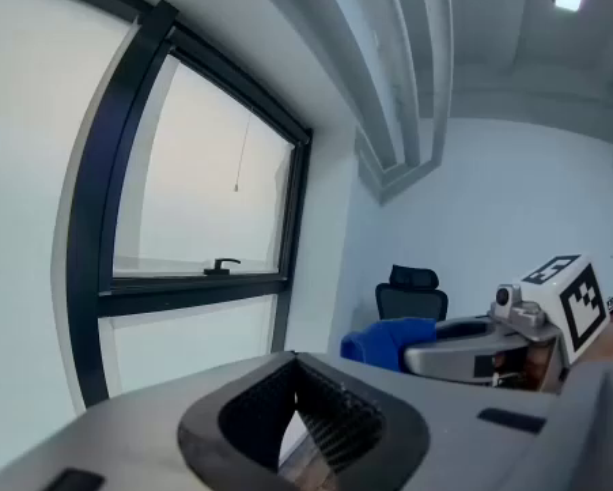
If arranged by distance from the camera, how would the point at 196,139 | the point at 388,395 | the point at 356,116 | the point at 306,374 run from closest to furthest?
the point at 388,395 < the point at 306,374 < the point at 196,139 < the point at 356,116

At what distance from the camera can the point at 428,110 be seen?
155.4cm

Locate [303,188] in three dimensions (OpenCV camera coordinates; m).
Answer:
(-0.014, -0.317, 1.116)

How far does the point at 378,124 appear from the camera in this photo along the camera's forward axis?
124.8 centimetres

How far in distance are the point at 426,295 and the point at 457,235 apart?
2.509ft

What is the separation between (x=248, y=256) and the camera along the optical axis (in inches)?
37.04

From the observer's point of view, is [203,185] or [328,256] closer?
[203,185]

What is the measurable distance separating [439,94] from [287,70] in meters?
0.867

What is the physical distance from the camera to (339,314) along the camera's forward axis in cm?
107.1

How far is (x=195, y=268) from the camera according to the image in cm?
70.1

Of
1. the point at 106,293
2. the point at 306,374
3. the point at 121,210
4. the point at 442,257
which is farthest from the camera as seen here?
the point at 442,257

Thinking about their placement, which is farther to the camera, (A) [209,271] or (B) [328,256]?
(B) [328,256]

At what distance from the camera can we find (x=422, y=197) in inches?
71.01

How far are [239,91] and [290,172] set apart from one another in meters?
0.504

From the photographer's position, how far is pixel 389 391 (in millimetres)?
64

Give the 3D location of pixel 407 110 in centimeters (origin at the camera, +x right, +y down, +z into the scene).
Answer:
(63.9, -84.6, 109.9)

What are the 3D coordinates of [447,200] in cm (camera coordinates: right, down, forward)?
(131.8, -42.0, 169.9)

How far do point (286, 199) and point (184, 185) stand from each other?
56.9 centimetres

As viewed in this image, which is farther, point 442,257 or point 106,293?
point 442,257

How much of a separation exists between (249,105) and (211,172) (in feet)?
1.096

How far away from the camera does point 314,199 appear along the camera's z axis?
1.086 m

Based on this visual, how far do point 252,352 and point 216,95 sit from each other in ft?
4.078

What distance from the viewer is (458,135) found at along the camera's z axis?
1.654 metres
